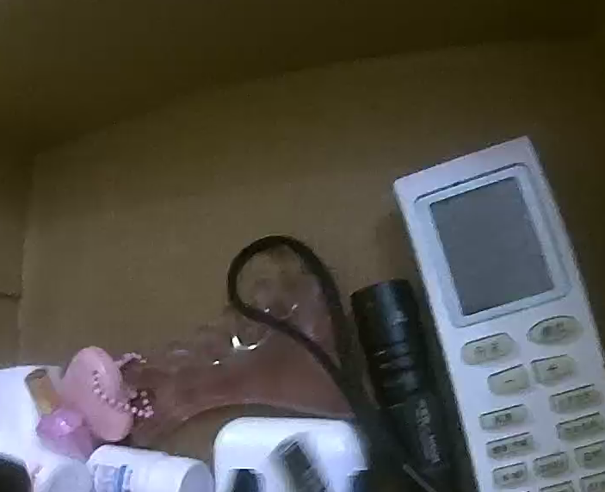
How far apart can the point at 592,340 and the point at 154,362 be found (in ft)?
0.515

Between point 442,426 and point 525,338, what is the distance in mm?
35

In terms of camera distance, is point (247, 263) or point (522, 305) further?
point (247, 263)

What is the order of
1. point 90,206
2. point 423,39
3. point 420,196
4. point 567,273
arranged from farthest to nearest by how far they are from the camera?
point 90,206 > point 423,39 > point 420,196 > point 567,273

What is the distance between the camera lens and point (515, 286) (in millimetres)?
137

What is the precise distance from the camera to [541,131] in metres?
0.160

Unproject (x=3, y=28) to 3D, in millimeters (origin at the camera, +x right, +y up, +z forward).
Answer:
(-102, 81, 154)

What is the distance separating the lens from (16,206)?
0.829 ft

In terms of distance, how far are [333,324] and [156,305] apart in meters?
0.080

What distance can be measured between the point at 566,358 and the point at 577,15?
0.111 meters

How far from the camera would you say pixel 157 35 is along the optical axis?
0.174m

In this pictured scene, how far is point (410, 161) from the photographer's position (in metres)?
0.177

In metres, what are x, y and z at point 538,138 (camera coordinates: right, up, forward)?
(0.076, 0.038, 0.160)

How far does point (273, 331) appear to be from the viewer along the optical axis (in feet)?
0.585

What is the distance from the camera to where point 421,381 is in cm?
14.7

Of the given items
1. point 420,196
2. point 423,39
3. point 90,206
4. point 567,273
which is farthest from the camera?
point 90,206

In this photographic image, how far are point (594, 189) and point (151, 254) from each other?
0.169 meters

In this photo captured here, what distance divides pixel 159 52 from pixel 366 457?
0.159 metres

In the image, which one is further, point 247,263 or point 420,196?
point 247,263

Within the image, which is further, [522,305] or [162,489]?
[162,489]

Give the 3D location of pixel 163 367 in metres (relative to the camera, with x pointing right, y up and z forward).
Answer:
(-0.054, -0.046, 0.197)

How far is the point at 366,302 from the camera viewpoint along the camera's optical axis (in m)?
0.159

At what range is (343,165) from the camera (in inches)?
7.35
